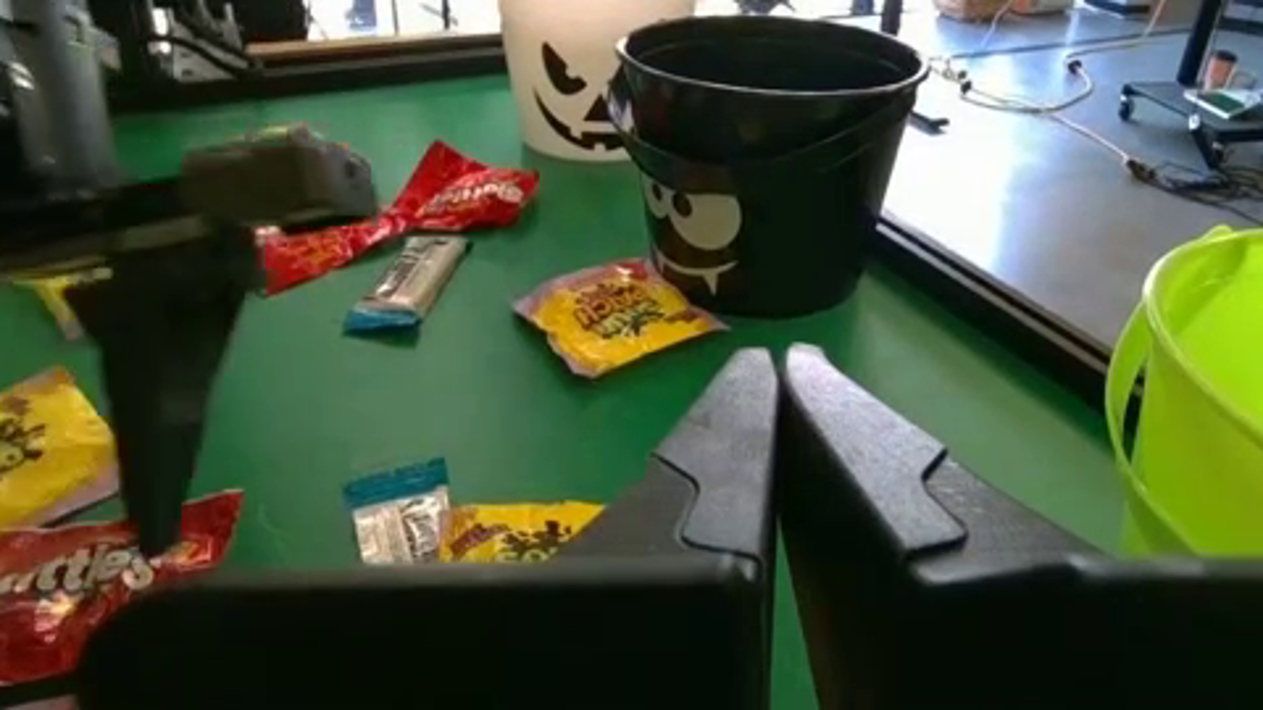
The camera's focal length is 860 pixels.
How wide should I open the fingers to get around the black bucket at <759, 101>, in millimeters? 116 millimeters
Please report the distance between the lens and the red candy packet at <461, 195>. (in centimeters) 49.0 centimeters
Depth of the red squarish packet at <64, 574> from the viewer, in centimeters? 24.3 centimeters
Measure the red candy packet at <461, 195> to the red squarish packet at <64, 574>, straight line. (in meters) 0.279 meters
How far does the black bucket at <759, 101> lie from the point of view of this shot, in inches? 13.7 inches
